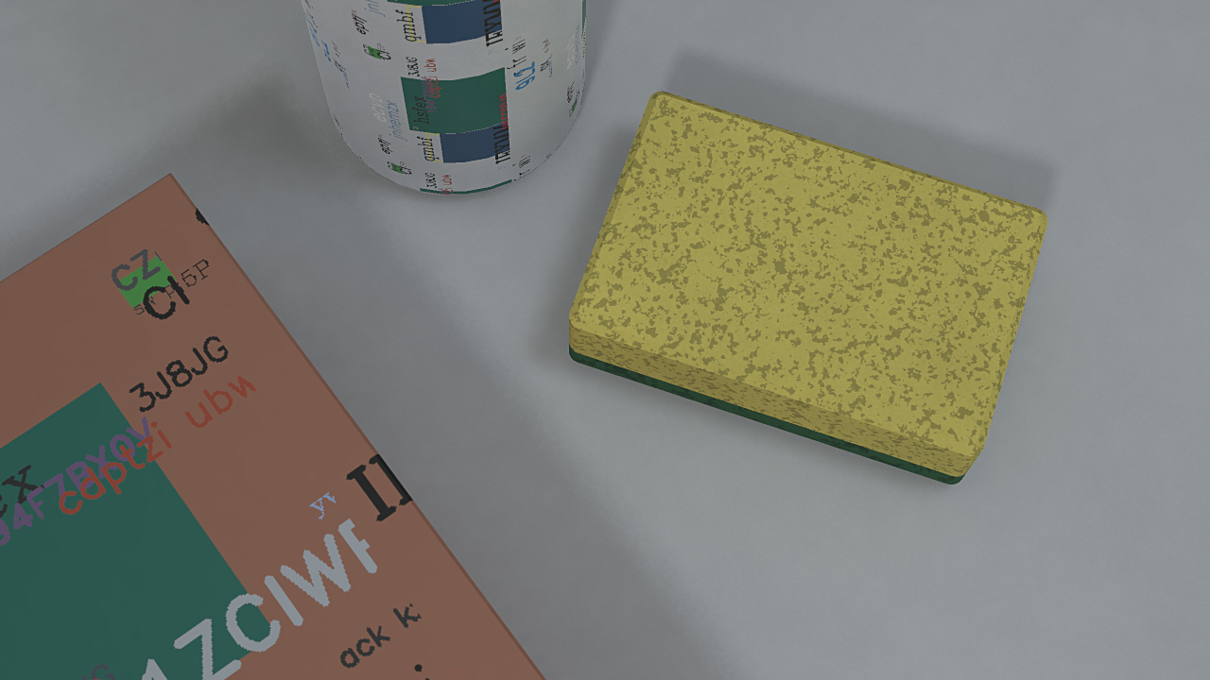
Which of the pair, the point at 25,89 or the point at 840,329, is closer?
the point at 840,329

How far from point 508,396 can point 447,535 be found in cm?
3.7

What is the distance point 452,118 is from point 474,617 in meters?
0.118

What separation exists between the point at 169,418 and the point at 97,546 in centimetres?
3.0

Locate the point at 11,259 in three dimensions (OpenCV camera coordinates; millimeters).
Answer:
(-147, -20, 478)

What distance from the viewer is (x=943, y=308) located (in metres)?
0.449

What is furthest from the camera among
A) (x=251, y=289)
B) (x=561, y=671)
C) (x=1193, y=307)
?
(x=1193, y=307)

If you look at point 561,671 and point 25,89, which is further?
point 25,89

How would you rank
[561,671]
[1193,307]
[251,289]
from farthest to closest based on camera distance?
[1193,307], [561,671], [251,289]

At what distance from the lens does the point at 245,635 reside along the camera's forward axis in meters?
0.392

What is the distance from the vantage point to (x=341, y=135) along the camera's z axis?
0.484 meters

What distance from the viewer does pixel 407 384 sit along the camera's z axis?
18.45 inches

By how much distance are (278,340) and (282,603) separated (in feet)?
0.188

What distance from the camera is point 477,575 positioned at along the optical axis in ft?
1.486

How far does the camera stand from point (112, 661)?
1.277 ft

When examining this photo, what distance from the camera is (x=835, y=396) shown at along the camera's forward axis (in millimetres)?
441

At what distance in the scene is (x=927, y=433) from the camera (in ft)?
1.440

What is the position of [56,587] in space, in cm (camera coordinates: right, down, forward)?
(-11.2, 5.1, 39.4)

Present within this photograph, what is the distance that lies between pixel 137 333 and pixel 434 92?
84 mm

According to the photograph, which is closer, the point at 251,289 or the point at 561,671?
the point at 251,289

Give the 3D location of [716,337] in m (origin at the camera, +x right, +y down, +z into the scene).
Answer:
(0.026, -0.001, 0.445)

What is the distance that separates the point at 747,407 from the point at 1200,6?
0.169m

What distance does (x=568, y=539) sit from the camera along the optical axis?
1.497ft
